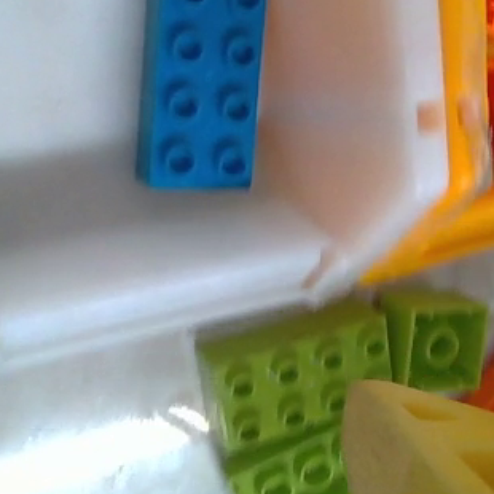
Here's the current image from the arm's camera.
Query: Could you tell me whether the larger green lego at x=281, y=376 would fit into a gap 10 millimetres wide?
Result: no
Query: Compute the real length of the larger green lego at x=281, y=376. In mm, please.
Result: 62
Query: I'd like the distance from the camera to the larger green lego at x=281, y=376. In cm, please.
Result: 20.5
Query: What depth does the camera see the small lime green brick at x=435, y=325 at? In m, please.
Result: 0.218
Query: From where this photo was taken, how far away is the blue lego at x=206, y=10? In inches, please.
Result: 7.0
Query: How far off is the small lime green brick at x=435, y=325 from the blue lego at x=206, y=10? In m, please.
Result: 0.136
